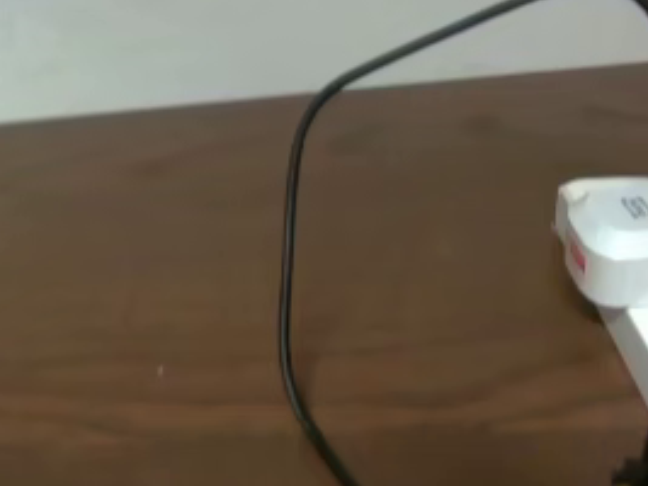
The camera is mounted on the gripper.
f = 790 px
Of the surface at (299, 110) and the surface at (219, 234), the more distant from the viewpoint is the surface at (299, 110).
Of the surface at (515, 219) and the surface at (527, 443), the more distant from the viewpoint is the surface at (515, 219).
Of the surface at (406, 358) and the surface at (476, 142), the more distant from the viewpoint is the surface at (476, 142).
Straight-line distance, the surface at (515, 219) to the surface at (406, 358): 124 millimetres.
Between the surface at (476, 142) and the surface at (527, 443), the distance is 247 millimetres.
